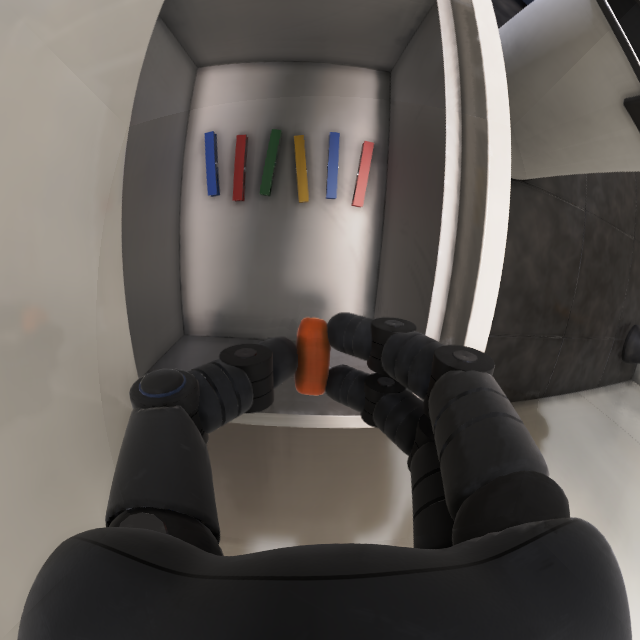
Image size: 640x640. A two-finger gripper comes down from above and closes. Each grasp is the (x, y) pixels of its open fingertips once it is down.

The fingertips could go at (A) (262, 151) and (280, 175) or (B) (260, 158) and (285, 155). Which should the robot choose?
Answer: B

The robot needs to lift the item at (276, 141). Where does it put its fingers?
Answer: [[255, 162], [286, 165]]

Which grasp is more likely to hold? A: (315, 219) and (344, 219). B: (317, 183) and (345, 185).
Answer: B

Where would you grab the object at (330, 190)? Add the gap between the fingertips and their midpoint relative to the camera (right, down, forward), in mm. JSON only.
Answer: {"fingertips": [[316, 165], [347, 167]], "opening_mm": 32, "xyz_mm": [12, -160, 267]}

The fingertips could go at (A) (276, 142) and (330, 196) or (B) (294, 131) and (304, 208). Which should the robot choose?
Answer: B

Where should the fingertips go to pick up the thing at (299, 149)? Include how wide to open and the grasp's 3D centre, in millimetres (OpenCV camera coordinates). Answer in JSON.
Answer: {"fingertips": [[285, 170], [316, 167]], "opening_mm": 33, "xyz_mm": [-20, -157, 267]}

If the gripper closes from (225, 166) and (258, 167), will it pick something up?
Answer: Yes

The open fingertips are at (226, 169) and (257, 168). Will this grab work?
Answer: Yes

